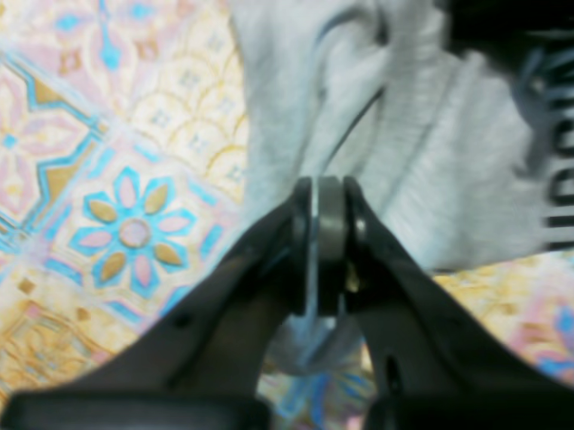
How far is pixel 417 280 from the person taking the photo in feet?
0.229

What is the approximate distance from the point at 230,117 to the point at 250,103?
0.049ft

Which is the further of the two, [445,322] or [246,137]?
[246,137]

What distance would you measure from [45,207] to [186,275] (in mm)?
88

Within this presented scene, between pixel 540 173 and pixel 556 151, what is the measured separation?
0.016m

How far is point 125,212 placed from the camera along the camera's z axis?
198mm

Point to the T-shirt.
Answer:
(464, 197)

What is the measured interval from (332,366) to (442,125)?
0.517ft

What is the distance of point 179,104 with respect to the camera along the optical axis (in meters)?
0.203

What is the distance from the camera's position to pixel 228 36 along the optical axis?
0.671ft

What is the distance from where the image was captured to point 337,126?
7.43 inches

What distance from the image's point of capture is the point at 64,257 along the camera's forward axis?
198 millimetres

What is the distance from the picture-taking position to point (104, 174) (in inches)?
7.90

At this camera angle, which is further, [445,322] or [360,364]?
[360,364]

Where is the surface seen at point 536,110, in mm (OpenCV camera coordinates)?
(153, -64, 181)

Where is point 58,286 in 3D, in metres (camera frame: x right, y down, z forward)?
(-0.126, 0.040, 0.197)

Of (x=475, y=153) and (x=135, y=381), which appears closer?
(x=135, y=381)

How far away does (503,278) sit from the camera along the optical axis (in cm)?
18.7
